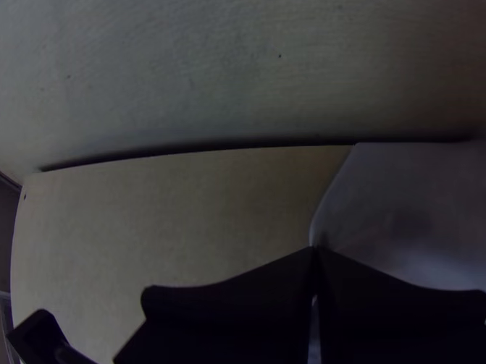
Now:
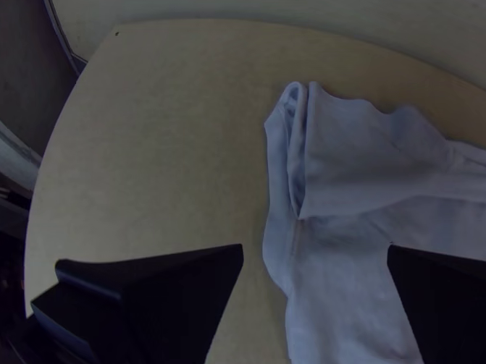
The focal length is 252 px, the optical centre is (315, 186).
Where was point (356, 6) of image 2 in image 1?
[422, 45]
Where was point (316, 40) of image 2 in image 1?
[323, 174]
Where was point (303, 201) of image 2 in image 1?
out of view
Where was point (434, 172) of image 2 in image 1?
out of view
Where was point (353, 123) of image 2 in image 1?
out of view
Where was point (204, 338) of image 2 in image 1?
on the gripper
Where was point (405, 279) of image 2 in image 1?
on the gripper
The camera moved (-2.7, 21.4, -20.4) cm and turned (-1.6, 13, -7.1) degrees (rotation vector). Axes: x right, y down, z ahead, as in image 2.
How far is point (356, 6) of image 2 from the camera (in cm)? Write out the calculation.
In image 1: (422, 45)
Lens distortion: too large to triangulate
Depth by eye ≈ 31.2 cm
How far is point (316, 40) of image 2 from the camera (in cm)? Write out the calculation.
In image 1: (323, 174)
Lens distortion: too large to triangulate
Depth by eye ≈ 34.0 cm
